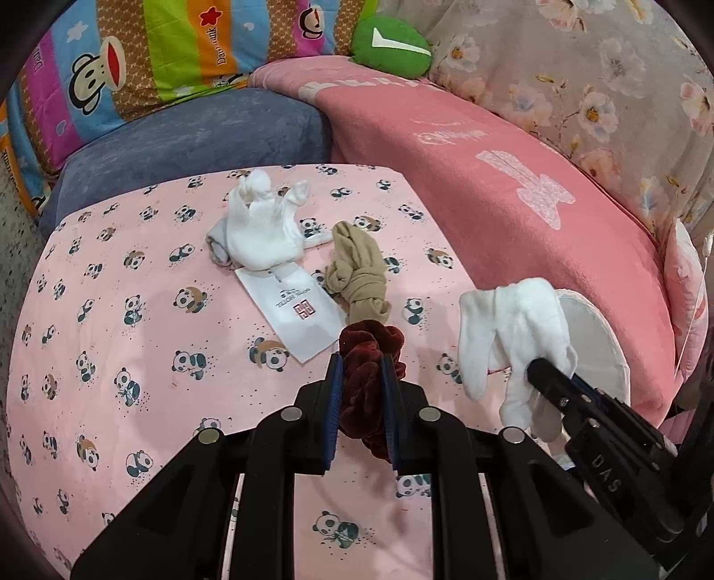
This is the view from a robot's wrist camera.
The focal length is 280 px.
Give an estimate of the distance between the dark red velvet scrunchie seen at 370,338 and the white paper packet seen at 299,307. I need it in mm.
123mm.
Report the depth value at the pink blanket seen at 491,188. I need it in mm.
405mm.
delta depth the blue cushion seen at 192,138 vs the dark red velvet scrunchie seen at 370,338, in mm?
300mm.
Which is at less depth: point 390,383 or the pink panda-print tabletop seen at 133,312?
Point 390,383.
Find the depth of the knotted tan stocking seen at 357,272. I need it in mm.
247mm.
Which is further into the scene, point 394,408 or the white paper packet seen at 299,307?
The white paper packet seen at 299,307.
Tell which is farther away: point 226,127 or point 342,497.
Point 226,127.
